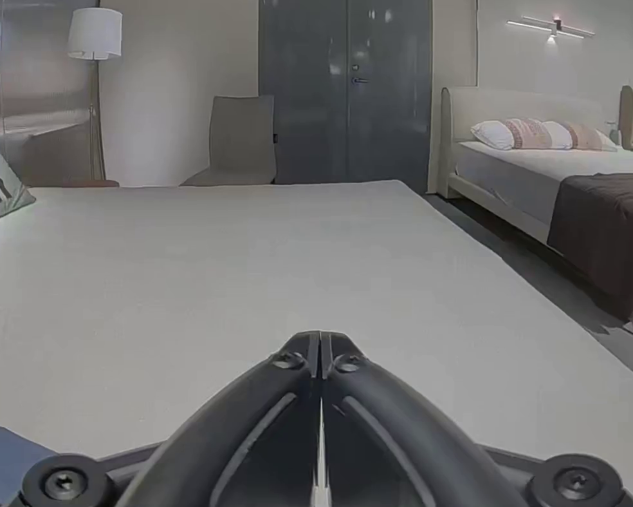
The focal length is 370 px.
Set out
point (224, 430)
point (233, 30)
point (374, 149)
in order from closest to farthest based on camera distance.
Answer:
point (224, 430), point (233, 30), point (374, 149)

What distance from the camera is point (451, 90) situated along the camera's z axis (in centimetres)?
261.0

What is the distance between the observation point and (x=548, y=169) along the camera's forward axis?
1.673m

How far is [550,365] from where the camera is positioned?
0.438 metres

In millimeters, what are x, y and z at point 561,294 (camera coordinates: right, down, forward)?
(1166, 249, 1513)

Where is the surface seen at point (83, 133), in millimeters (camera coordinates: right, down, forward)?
(-1786, -824, 2317)

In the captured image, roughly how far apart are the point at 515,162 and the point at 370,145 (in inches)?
50.98

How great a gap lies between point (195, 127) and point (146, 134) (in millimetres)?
415

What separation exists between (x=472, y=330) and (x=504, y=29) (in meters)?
3.198

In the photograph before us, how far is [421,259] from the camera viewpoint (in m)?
0.777

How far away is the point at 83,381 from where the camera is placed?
0.414 metres

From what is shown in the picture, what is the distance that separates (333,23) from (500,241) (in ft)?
6.735

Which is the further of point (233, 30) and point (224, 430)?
point (233, 30)

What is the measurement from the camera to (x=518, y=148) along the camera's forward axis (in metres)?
2.357

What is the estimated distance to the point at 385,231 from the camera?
92.9 centimetres

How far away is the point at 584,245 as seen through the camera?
1.373 meters

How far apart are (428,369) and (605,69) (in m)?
4.160

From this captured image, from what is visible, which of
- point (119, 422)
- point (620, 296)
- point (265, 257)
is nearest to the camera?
point (119, 422)

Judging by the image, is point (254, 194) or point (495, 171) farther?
point (495, 171)

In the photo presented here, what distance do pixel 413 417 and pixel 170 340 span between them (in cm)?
51.0

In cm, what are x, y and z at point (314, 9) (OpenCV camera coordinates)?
(-2.6, -188.0, 240.6)

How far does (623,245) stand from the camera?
113.7cm

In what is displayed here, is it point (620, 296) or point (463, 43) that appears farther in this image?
point (463, 43)
